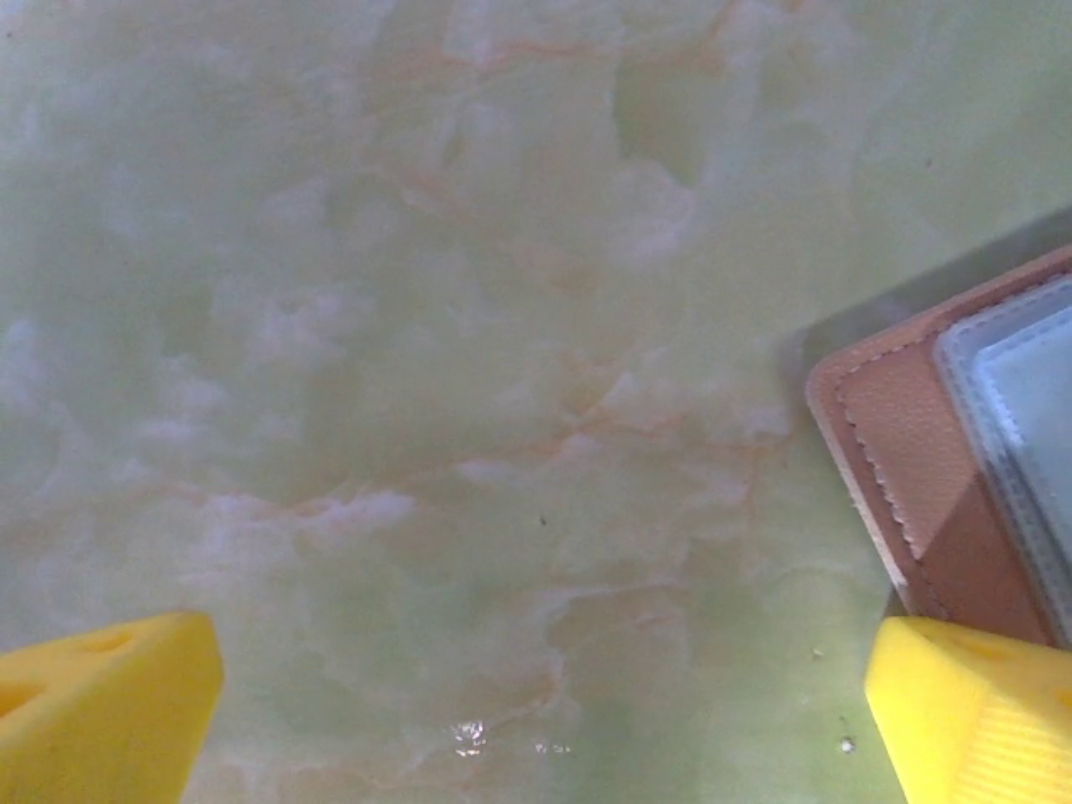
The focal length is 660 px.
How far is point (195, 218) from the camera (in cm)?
10.5
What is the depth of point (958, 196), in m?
0.091
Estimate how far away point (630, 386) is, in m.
0.097
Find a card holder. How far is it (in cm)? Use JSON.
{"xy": [907, 401], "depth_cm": 9.2}
